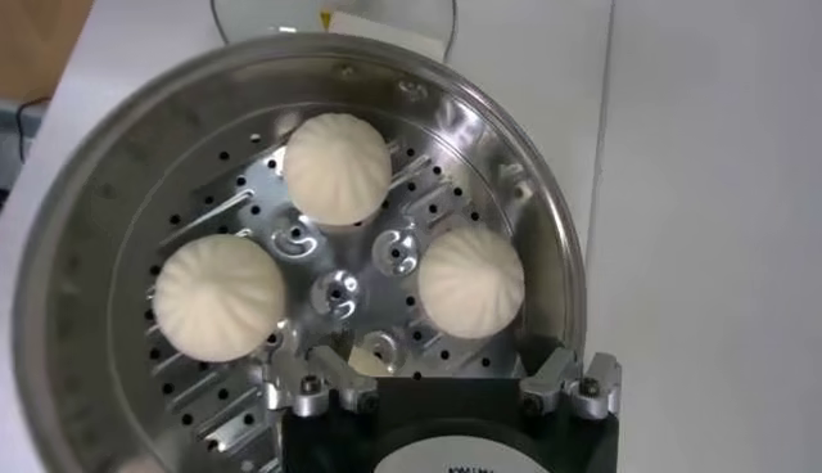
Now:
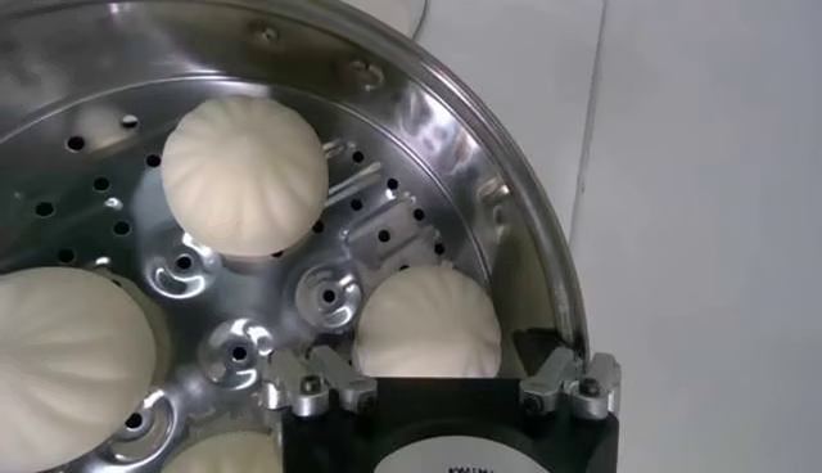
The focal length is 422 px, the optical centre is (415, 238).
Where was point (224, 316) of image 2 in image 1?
[325, 268]
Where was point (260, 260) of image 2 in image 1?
[346, 228]
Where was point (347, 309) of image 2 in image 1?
[410, 261]
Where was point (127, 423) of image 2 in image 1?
[268, 340]
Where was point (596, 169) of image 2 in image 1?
[612, 153]
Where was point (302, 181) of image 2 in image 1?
[377, 171]
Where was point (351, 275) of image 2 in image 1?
[410, 237]
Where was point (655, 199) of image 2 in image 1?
[669, 177]
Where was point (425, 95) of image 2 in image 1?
[458, 103]
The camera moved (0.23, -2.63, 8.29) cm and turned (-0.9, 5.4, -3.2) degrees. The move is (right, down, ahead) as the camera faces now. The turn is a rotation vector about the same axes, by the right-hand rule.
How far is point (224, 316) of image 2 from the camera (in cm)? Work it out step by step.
In image 1: (325, 268)
Lens distortion: small
Without the rotation = (325, 268) rotated by (0.9, -5.4, 3.2) degrees = (281, 256)
Disparity in y = 256 − 316 = -60 px
Pixels from centre = 256 − 238 = 18 px
Depth = (focal length × move down − pixels from centre × move ahead) / disparity = (422 × (-2.63) − 18 × 8.29) / (-60) = (-1109.86 − 149.22) / (-60) = -1259.08 / (-60) = 21.0 cm
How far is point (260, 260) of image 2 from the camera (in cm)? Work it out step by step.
In image 1: (346, 228)
Lens distortion: small
Without the rotation = (346, 228) rotated by (0.9, -5.4, 3.2) degrees = (305, 216)
Disparity in x = 305 − 260 = 45 px
Pixels from centre = 305 − 415 = -110 px
Depth = (focal length × move right − pixels from centre × move ahead) / disparity = (422 × 0.23 − (-110) × 8.29) / 45 = (97.06 − (-911.9)) / 45 = 1008.96 / 45 = 22.4 cm
